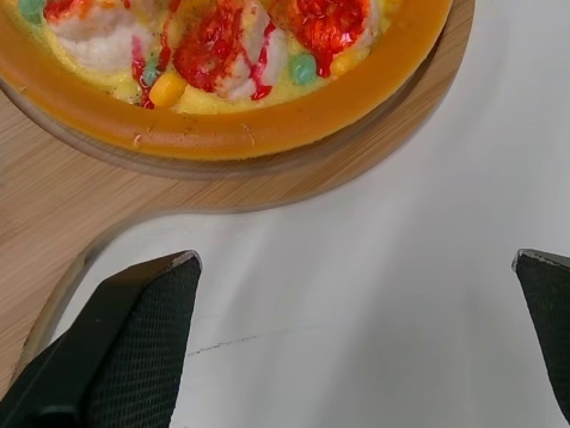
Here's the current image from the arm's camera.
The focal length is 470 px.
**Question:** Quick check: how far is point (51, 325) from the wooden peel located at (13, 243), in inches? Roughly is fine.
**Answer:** 1

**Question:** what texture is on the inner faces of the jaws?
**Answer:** They have a fine, mesh-like textured pattern.

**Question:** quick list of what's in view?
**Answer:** pizza (maybe a toy), wooden board, white surface, two black gripper jaws

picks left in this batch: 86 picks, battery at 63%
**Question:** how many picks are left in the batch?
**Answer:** There are 86 picks left in this batch.

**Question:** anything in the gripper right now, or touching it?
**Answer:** Nothing is held; the jaws are open with an empty gap between them.

